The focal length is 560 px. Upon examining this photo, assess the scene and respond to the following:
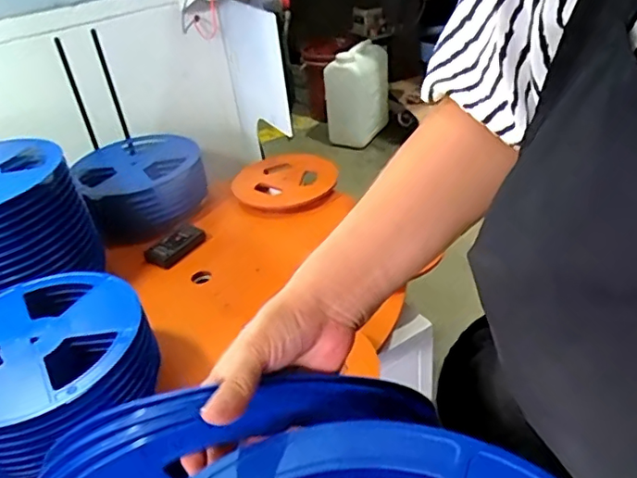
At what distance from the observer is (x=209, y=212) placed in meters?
1.43

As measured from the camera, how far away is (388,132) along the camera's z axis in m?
2.85

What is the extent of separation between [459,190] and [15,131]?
1.57m

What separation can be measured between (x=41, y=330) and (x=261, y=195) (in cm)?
68.1

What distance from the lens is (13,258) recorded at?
1.09 m

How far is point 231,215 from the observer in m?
1.42

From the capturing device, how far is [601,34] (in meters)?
0.22

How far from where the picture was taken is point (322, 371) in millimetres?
378

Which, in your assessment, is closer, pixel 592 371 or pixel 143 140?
pixel 592 371

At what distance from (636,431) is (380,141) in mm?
2685

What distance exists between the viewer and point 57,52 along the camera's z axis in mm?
1472

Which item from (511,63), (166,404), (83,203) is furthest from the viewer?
(83,203)

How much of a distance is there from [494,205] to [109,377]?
2.237ft

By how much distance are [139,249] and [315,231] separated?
0.42m

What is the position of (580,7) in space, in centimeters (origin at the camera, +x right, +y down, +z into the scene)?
(10.8, -9.5, 22.9)

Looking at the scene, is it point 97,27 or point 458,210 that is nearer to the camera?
point 458,210

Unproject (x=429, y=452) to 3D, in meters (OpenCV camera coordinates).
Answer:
(0.066, 0.127, 0.331)

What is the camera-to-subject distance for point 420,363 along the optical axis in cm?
115.8

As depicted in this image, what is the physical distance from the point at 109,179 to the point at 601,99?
1.28m

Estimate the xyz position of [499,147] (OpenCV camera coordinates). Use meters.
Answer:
(0.125, -0.063, 0.386)

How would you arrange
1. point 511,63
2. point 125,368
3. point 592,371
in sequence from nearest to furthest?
point 592,371, point 511,63, point 125,368

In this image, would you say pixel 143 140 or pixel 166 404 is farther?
pixel 143 140

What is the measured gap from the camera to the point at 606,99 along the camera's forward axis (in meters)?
0.21
